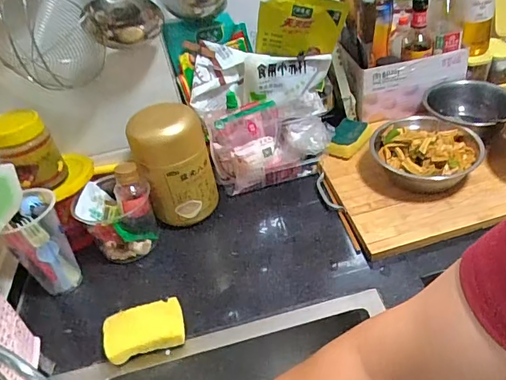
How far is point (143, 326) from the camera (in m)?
0.56
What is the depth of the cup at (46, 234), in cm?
63.0
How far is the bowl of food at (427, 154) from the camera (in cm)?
78.5
